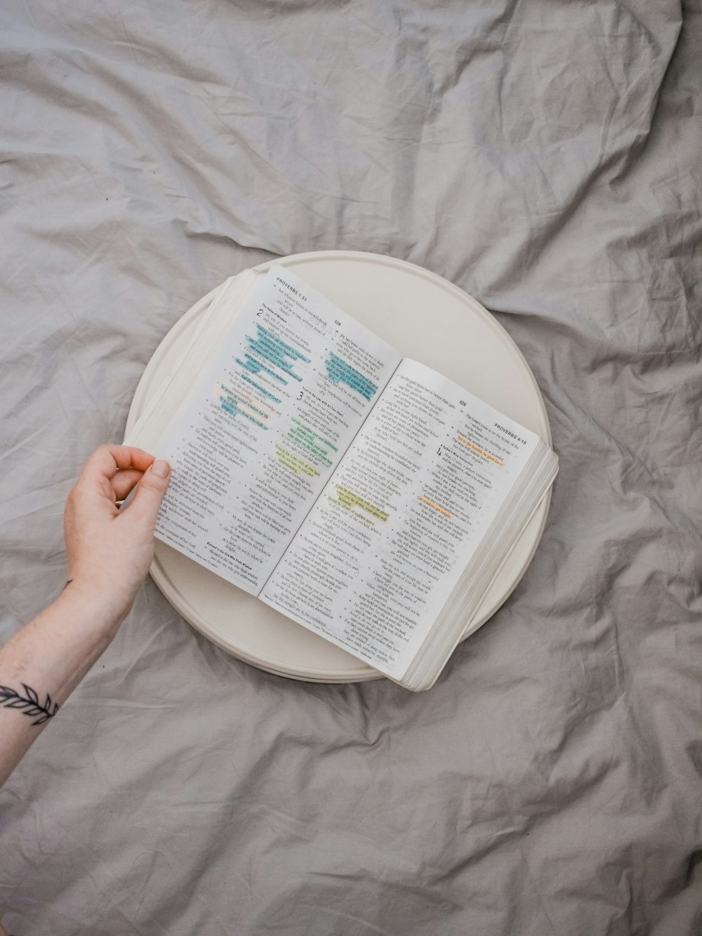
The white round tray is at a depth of 783 millimetres.
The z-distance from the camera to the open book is 762 millimetres.
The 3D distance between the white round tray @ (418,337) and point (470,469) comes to 110 millimetres.
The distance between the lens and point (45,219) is 850 millimetres.
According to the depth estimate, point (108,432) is 845 millimetres from the camera.
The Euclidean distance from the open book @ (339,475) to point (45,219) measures 336 millimetres.
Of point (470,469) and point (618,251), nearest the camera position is point (470,469).
